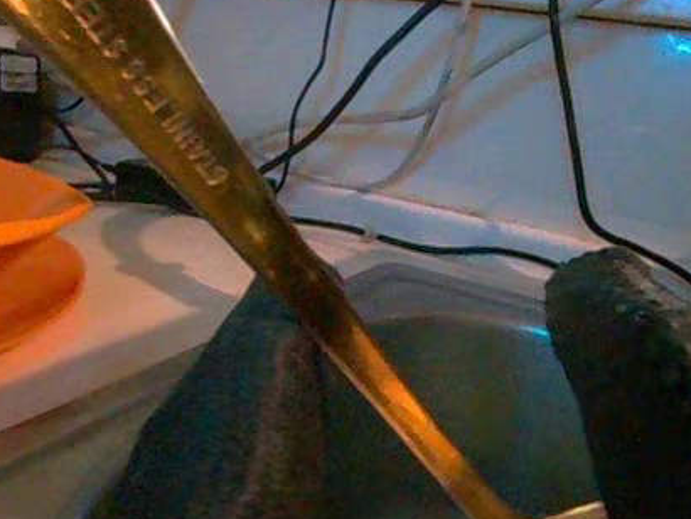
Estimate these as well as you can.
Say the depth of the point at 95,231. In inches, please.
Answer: Approx. 20.2 inches
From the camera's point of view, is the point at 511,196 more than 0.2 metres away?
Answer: Yes
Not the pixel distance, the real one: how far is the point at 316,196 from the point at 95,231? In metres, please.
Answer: Approx. 0.189 metres
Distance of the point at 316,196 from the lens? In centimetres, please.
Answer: Approx. 61.3 centimetres
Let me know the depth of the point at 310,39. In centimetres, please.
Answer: Approx. 58.1 centimetres
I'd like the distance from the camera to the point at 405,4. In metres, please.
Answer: Approx. 0.532 metres
